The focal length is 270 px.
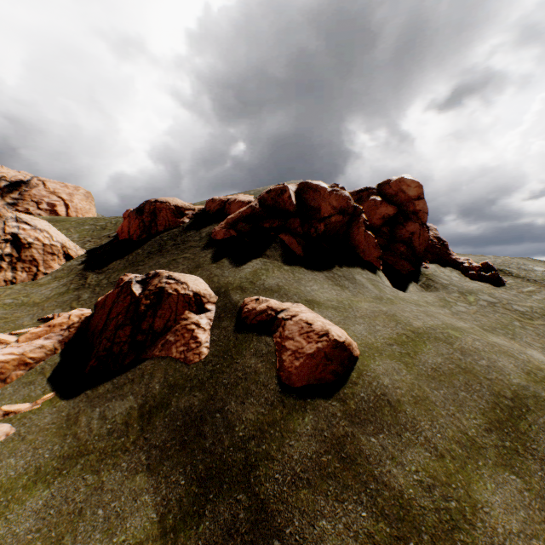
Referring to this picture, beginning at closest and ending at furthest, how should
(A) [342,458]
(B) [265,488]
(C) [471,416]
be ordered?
(B) [265,488]
(A) [342,458]
(C) [471,416]

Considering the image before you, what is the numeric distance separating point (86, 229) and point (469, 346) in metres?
35.9

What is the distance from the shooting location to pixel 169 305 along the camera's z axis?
456 inches

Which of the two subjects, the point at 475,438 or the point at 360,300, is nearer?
the point at 475,438

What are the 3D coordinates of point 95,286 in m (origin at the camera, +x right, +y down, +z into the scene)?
(-11.26, 0.90, 17.36)

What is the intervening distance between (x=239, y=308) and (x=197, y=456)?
555cm

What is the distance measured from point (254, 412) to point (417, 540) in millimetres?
4337

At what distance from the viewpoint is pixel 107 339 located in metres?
10.8

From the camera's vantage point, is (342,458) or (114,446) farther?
(114,446)

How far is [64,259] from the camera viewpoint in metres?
21.4

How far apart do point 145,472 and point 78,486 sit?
5.34ft

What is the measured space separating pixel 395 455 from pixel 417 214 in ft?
74.7

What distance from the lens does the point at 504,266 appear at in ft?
140

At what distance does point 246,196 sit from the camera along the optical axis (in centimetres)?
2256

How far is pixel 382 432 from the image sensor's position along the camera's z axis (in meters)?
7.14

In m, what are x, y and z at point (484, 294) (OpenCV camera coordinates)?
(15.50, 1.58, 19.88)

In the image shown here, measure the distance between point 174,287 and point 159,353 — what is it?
2.92 m

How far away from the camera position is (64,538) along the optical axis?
6.00 meters

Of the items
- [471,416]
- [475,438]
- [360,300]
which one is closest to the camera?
[475,438]

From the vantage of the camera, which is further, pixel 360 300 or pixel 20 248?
pixel 20 248

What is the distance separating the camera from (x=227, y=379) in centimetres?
884

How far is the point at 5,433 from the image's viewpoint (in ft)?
27.1

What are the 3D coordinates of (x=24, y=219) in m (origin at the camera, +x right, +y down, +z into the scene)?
(-18.02, -3.86, 19.78)
